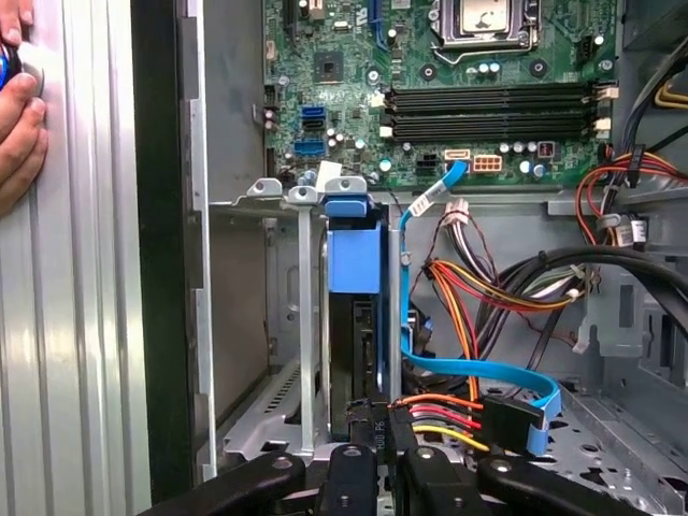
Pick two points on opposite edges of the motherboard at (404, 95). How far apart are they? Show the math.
True span ~ 23.8 cm
Endpoints: (266, 95), (617, 95)
Apparent span = 617 - 266 = 351 px
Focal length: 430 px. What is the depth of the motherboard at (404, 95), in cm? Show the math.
Depth = focal length * true span / apparent span = 430 * 23.8 / 351 = 29.2 cm
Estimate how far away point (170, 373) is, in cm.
17.2
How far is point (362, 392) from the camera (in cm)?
18.5
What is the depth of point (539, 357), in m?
0.300
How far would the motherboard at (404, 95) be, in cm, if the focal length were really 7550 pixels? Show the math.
Depth = focal length * true span / apparent span = 7550 * 23.8 / 351 = 511.9 cm
